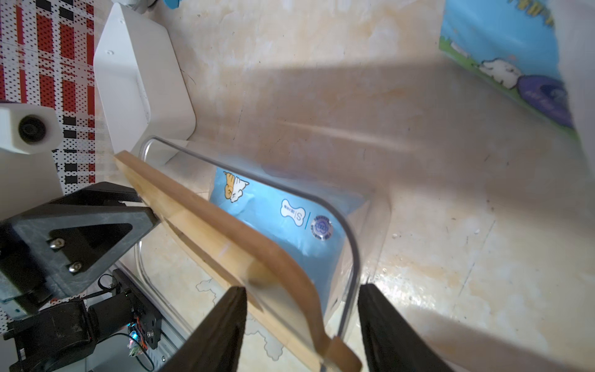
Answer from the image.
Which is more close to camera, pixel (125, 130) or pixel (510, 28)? pixel (510, 28)
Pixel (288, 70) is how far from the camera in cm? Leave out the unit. 22.0
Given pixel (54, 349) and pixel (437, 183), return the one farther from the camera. pixel (54, 349)
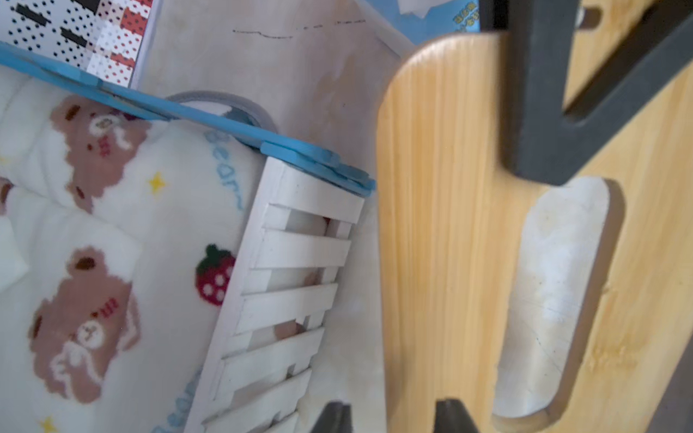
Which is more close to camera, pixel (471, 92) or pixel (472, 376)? pixel (471, 92)
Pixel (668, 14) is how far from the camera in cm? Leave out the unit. 6.5
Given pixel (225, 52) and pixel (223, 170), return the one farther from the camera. pixel (225, 52)
